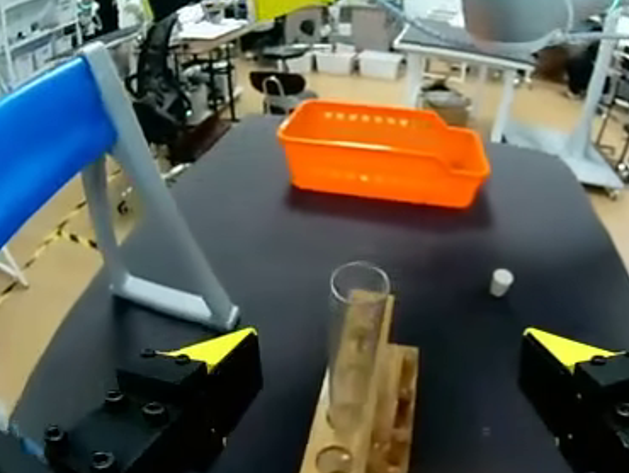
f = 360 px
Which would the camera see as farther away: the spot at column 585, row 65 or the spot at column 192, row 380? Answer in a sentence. I think the spot at column 585, row 65.
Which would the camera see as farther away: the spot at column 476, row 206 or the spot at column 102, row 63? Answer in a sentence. I think the spot at column 476, row 206.
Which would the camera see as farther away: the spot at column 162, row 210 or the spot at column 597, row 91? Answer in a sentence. I think the spot at column 597, row 91.
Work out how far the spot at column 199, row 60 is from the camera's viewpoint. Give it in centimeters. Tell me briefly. Depth: 282.0 centimeters.
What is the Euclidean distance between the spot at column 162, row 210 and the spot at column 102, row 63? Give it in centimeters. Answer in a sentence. My estimate is 12.0 centimeters.
